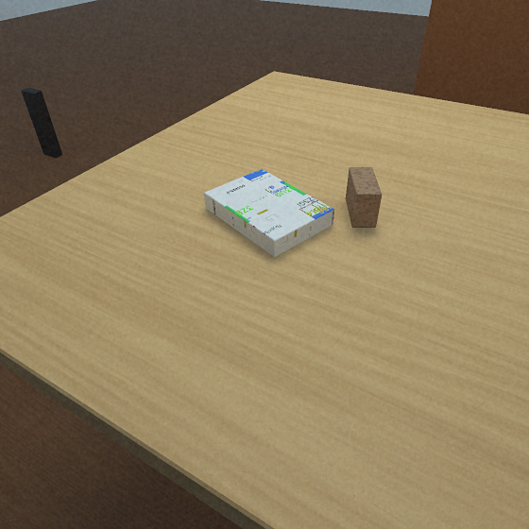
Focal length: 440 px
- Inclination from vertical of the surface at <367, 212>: 0 degrees
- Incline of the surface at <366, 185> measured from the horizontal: 0 degrees
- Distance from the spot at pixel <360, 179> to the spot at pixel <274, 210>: 3.8 inches
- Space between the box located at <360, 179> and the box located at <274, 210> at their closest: 0.8 inches
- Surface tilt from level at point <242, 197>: 0 degrees
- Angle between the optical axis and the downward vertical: 50 degrees
